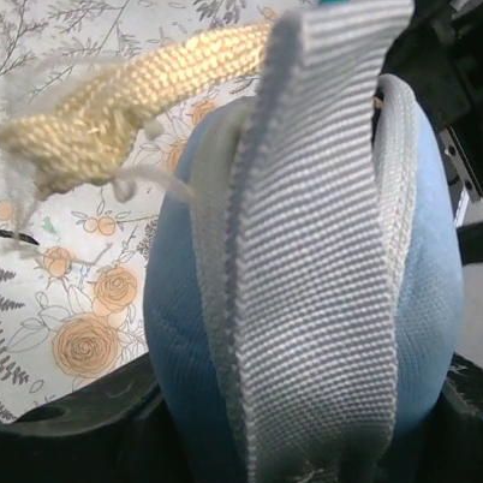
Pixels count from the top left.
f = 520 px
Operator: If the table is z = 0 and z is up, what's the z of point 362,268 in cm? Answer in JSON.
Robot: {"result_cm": 30.8}
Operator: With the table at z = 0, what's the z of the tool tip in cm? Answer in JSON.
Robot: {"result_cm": 22.9}
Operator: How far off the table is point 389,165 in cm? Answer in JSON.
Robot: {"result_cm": 30.5}
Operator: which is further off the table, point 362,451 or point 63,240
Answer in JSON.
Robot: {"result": "point 362,451"}
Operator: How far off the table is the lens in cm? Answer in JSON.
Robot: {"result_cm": 36.1}
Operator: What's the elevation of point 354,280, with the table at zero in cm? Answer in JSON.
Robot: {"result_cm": 30.7}
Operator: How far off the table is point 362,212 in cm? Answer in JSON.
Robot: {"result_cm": 30.9}
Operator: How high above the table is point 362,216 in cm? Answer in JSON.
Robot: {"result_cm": 30.9}
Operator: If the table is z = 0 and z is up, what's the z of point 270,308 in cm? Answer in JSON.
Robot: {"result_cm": 30.3}
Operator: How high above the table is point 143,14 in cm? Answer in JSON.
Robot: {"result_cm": 0.0}
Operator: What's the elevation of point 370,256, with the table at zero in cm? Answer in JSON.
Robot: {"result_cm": 30.9}
